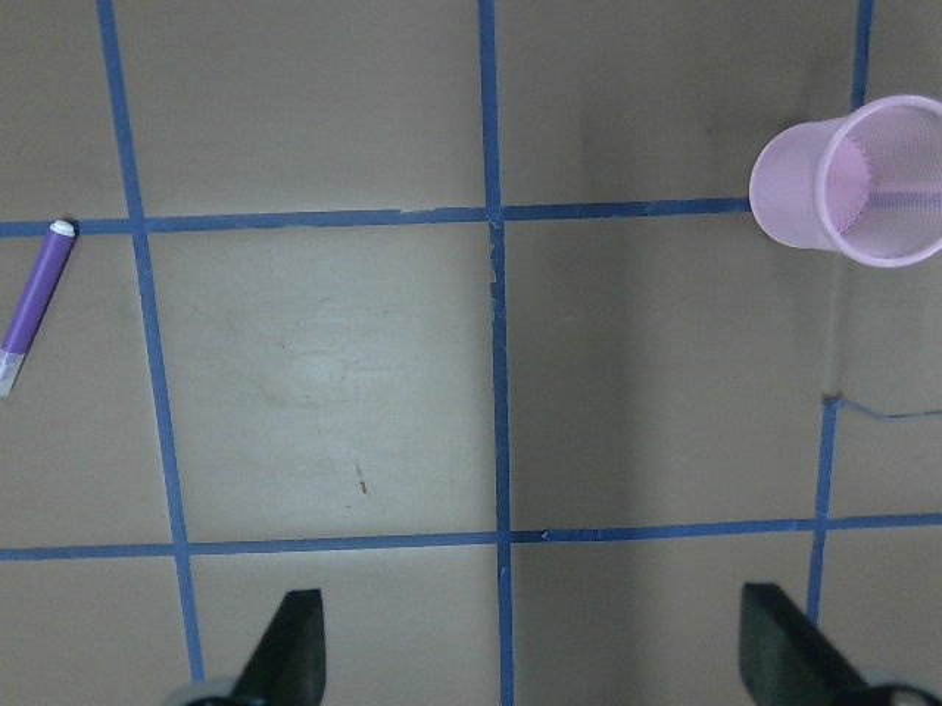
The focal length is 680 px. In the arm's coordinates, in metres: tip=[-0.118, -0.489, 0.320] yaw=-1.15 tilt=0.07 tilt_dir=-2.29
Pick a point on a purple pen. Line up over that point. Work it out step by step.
Purple pen: at (61, 236)
Going straight down, the gripper lands at: (481, 355)
Error right in the picture ≈ -0.273 m
Error up in the picture ≈ 0.088 m
Picture right, in the arm's axes = (cos(yaw), sin(yaw)) = (cos(-1.15), sin(-1.15)) = (0.408, -0.913)
Picture up, in the arm's axes = (-sin(yaw), cos(yaw)) = (0.913, 0.408)
Move = error right · picture right + error up · picture up = -0.273 · (0.408, -0.913) + 0.088 · (0.913, 0.408) = (-0.031, 0.285) m
Target = tip + move = (-0.118, -0.489) + (-0.031, 0.285) = (-0.149, -0.204) m
Distance to move = √((-0.031)² + 0.285²) = 0.287 m
Lined up before moving (within 0.02 m)? 0.287 ≥ 0.02, so no
